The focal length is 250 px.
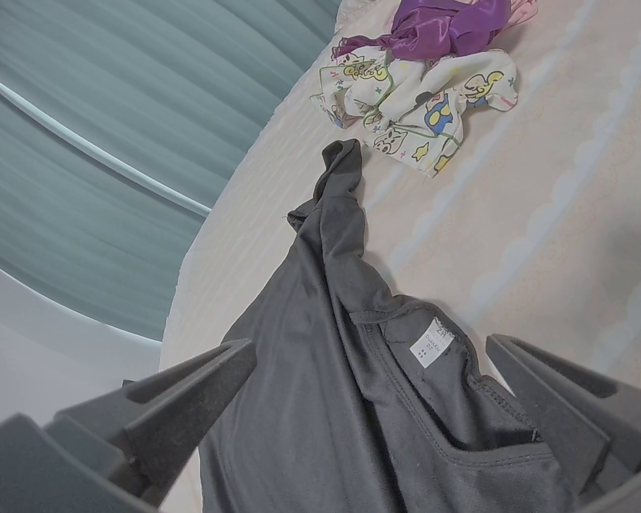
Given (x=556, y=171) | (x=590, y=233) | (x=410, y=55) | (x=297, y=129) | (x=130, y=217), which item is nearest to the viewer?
(x=590, y=233)

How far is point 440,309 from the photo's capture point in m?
0.159

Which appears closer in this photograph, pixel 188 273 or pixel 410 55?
pixel 410 55

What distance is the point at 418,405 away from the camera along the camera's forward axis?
149mm

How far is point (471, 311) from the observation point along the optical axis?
0.146m

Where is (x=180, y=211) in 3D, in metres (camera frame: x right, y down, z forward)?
(-0.938, -0.267, 1.593)

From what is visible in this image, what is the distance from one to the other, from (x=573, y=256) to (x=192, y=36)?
1658 millimetres

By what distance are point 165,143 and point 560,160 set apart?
171.1cm

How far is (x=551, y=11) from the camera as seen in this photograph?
0.389 feet

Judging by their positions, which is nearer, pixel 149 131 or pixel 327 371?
pixel 327 371

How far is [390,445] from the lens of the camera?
0.154m

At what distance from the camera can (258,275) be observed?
0.440 meters

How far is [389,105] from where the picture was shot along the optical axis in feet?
0.781

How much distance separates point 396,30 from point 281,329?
15.04 inches

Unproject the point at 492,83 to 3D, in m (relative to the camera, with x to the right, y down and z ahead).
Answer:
(0.140, -0.141, 0.147)

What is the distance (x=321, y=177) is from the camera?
29.0 centimetres

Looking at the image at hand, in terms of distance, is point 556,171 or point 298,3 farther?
point 298,3

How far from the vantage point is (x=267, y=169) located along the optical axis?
679 mm

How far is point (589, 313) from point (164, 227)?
197.9 cm

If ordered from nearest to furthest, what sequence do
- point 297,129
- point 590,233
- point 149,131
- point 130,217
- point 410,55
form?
point 590,233 → point 410,55 → point 297,129 → point 149,131 → point 130,217

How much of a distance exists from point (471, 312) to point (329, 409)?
143 millimetres

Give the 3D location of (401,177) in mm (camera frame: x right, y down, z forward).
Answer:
(81, -79, 238)

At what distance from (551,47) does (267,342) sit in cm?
45.8
